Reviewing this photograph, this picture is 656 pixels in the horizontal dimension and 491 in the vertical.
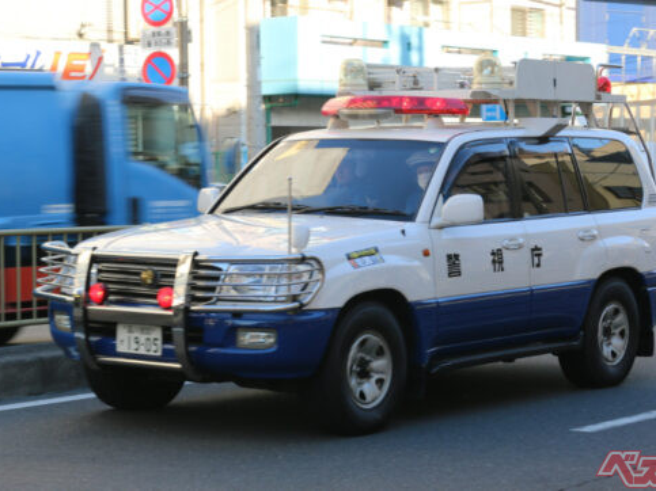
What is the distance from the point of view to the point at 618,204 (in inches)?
346

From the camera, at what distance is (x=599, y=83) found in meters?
9.87

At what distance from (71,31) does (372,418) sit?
18.1 meters

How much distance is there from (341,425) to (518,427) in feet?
3.69

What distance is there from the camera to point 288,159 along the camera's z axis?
808 centimetres

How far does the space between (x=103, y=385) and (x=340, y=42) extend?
68.8ft

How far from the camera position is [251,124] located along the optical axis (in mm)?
25371

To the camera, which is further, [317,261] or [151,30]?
[151,30]

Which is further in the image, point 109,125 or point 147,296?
point 109,125

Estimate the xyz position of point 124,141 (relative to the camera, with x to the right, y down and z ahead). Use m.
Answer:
(-2.06, -1.05, 12.73)

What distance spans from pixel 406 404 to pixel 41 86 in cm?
552

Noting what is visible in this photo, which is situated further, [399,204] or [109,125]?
[109,125]

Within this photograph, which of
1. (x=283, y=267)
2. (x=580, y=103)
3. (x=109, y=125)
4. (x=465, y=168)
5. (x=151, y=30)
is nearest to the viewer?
(x=283, y=267)

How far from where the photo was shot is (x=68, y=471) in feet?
19.9

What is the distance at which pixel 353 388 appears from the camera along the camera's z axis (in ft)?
22.1

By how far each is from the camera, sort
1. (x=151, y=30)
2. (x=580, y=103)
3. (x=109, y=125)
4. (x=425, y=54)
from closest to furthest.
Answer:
(x=580, y=103) < (x=109, y=125) < (x=151, y=30) < (x=425, y=54)

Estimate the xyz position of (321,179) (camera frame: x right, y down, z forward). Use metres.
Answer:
(-0.04, -0.40, 7.67)

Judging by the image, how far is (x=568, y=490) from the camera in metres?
5.64

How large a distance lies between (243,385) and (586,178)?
10.3 feet

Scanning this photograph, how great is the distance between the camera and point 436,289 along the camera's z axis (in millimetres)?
7187

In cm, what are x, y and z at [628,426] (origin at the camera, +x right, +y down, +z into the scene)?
(172, 104, 716)

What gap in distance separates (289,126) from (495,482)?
22.6 meters

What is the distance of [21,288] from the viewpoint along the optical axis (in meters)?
9.15
